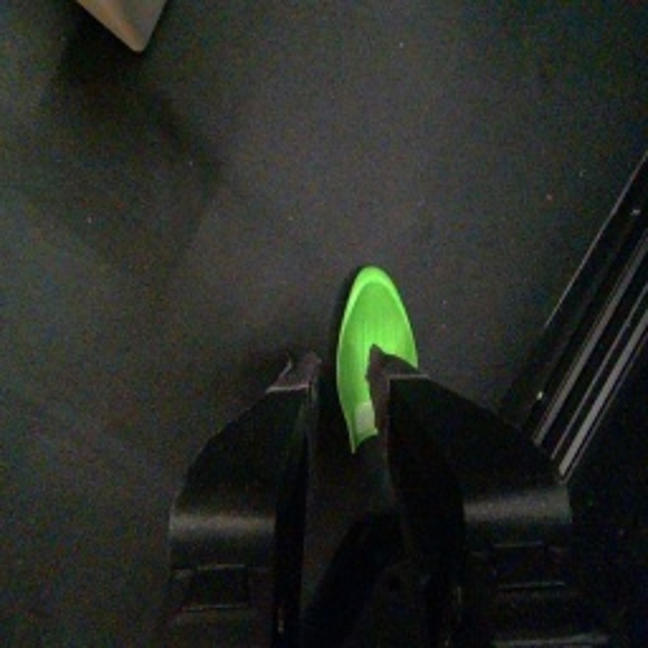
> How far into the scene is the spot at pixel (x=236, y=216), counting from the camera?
0.148 m
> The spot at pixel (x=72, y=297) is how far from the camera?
0.140 m
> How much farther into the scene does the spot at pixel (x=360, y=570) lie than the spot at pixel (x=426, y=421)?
0.084 m
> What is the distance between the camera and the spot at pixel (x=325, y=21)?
0.146 m
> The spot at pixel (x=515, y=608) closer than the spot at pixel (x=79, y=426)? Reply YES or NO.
YES
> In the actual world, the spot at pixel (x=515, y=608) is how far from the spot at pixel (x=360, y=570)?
0.124 m
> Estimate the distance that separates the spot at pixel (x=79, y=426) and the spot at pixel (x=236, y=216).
0.082 m
